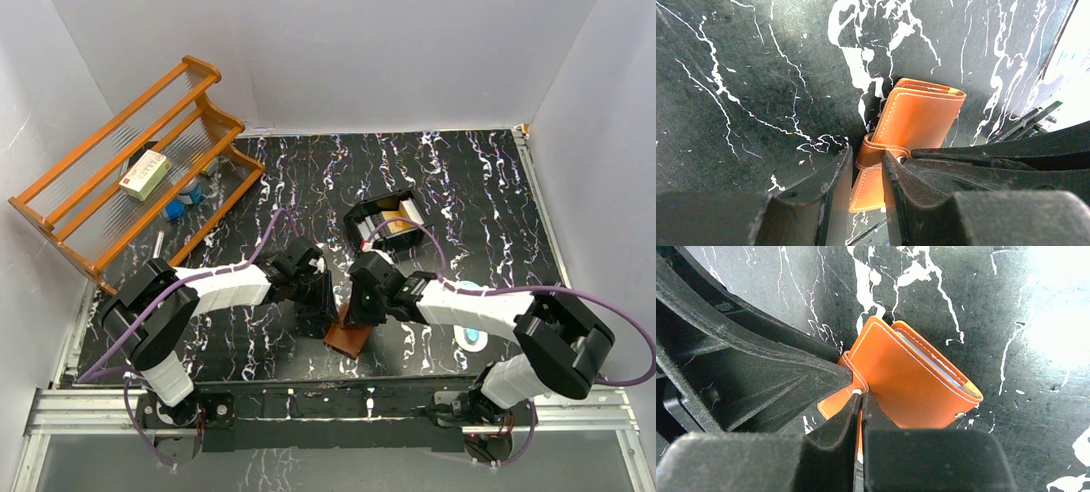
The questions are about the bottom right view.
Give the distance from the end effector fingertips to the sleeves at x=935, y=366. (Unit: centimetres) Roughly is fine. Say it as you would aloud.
five centimetres
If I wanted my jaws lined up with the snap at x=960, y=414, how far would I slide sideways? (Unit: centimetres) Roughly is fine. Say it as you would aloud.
right: six centimetres
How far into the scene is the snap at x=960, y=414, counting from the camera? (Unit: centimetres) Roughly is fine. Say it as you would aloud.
thirteen centimetres
